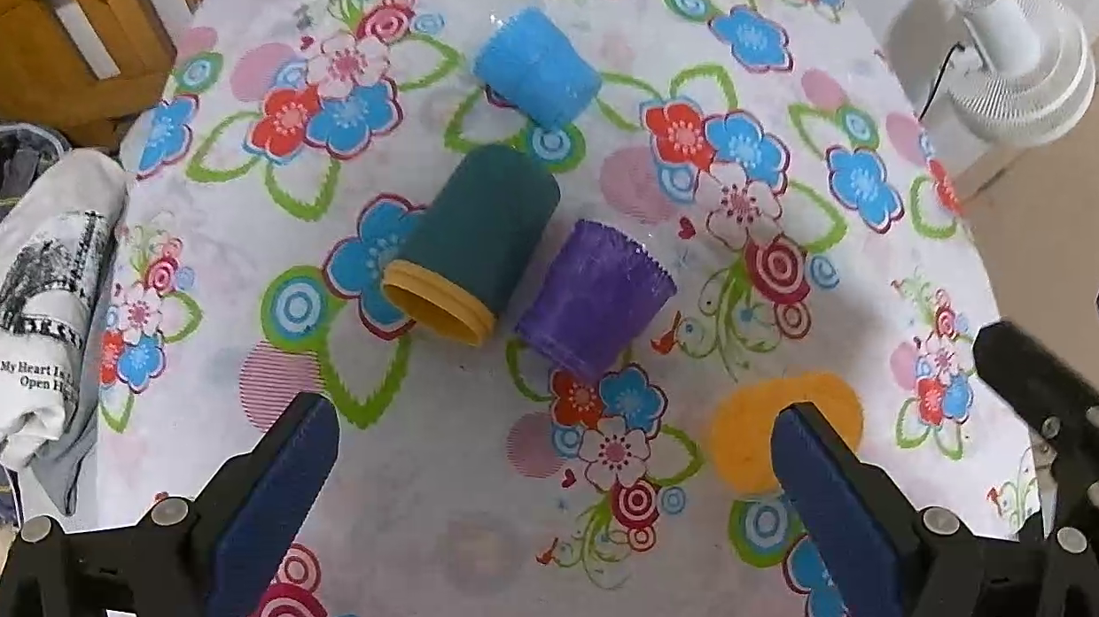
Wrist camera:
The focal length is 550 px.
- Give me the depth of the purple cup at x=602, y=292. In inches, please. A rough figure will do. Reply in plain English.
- The purple cup at x=602, y=292 appears at a camera distance of 11 in.
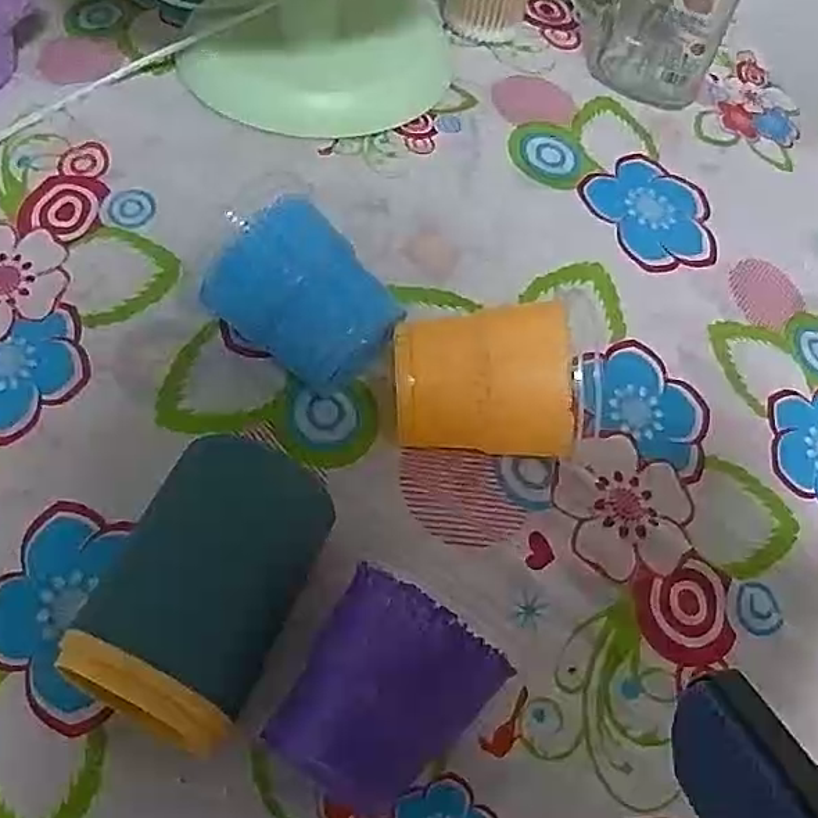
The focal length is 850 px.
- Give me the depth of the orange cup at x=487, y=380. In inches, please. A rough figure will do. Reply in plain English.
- The orange cup at x=487, y=380 appears at a camera distance of 13 in.
